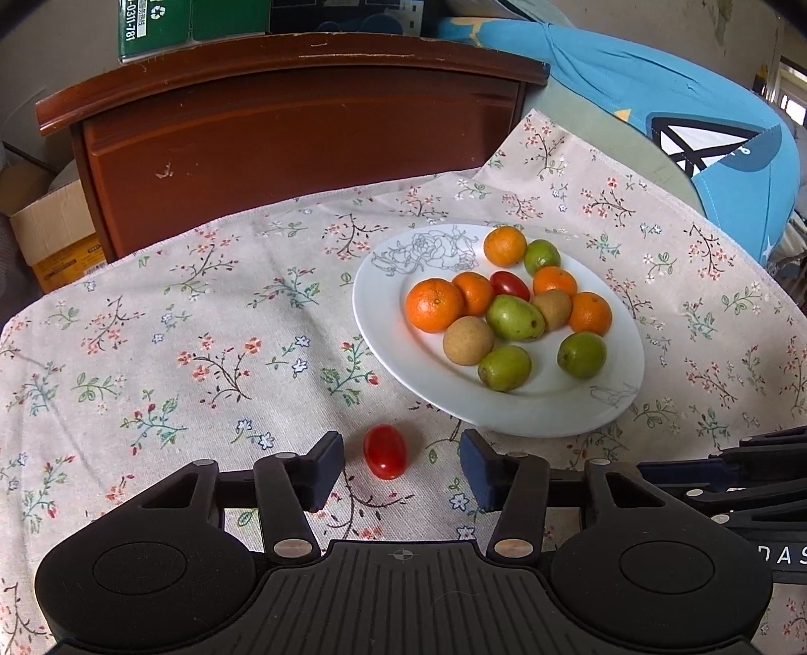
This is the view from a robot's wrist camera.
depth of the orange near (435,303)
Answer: I'd estimate 21.2 centimeters.
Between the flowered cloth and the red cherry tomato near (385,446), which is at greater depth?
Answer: That would be the flowered cloth.
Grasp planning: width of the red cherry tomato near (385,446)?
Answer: 1.9 centimeters wide.
